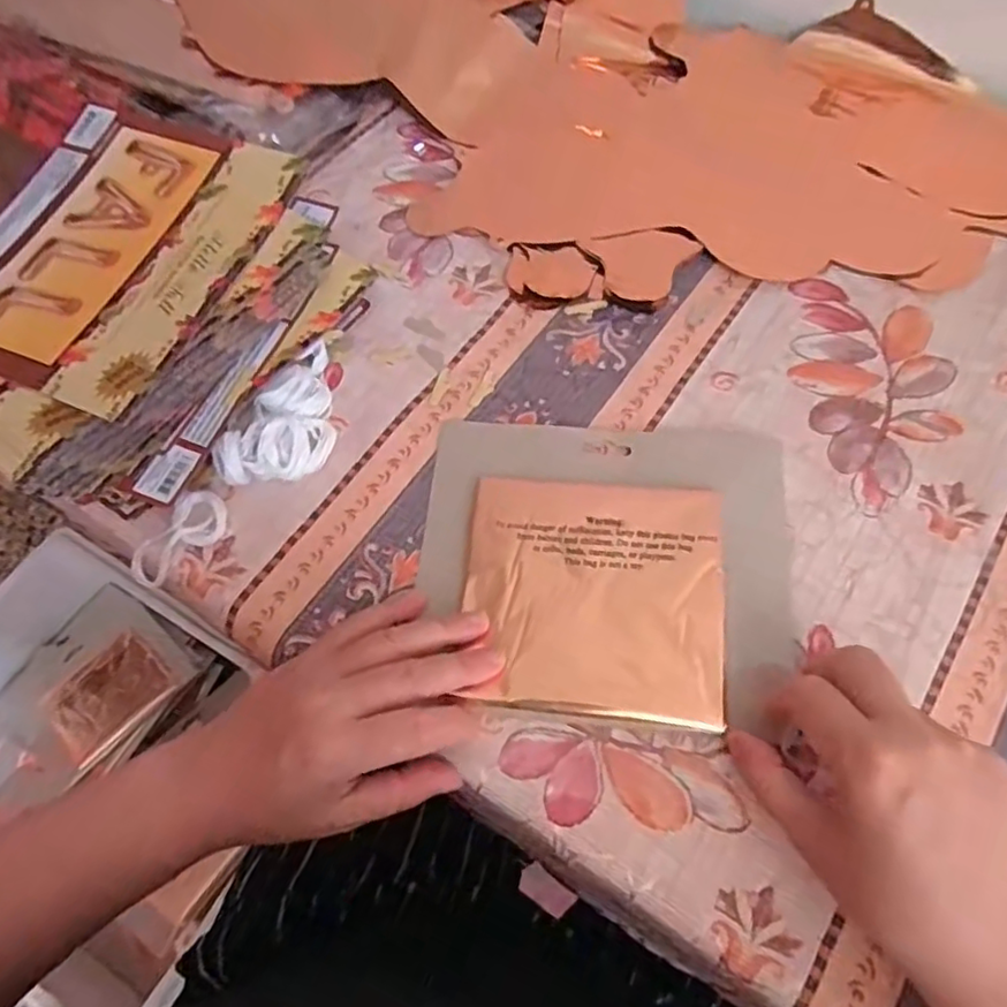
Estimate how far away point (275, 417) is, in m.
0.382
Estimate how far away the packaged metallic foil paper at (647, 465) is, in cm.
35.8
